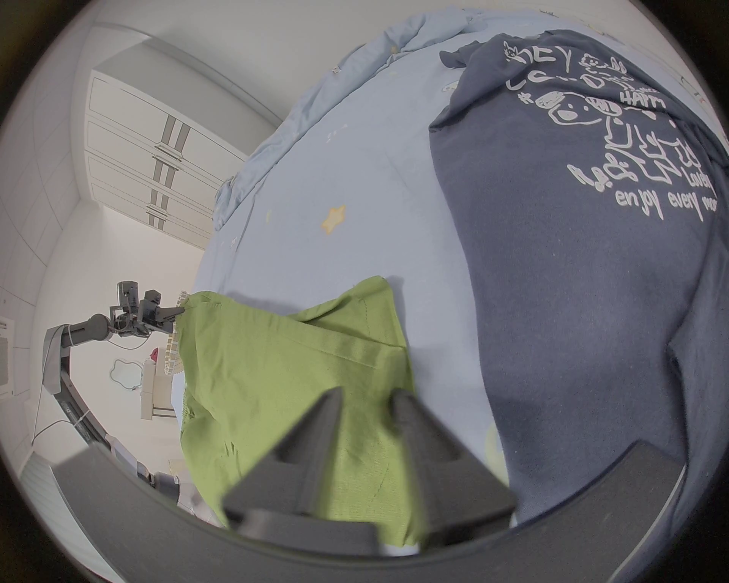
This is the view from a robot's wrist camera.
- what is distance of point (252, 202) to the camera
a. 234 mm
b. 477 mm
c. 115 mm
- b
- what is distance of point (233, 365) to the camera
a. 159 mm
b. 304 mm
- a
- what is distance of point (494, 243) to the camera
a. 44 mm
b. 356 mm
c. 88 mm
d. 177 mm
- c
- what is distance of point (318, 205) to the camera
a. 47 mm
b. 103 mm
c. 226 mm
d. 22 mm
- c
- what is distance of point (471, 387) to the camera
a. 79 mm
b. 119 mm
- a
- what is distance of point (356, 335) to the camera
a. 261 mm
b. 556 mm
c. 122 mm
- c
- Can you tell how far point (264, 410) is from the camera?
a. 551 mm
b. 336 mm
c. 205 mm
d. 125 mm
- d
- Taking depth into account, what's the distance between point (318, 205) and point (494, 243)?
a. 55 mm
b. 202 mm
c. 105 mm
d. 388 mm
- b
